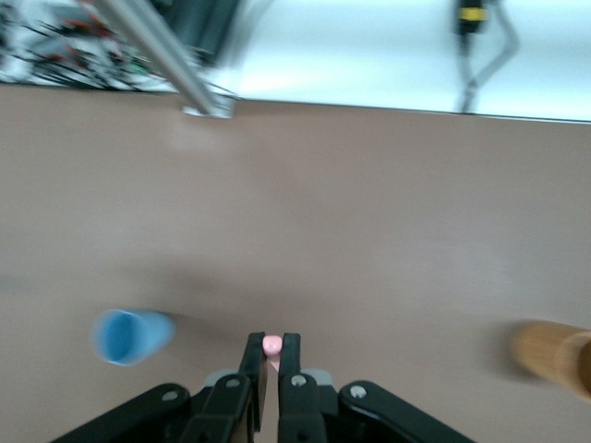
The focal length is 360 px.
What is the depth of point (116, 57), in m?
0.727
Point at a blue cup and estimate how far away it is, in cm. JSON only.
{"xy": [129, 335], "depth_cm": 57.3}
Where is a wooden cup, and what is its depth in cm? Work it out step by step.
Location: (555, 355)
Edges: (549, 380), (561, 324)
Size in the image = √((561 - 549)² + (380 - 324)²) = 57 px
True size ≈ 7.6 cm
Distance from the camera = focal length × true size / size in the image = 360 × 7.6 / 57 = 48.0 cm
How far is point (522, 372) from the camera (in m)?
0.526
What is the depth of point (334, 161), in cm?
62.4
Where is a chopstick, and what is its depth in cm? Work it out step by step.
Location: (272, 345)
Edges: (272, 335), (272, 365)
Size in the image = 365 - 335 = 30 px
True size ≈ 1.2 cm
Distance from the camera = focal length × true size / size in the image = 360 × 1.2 / 30 = 14.4 cm
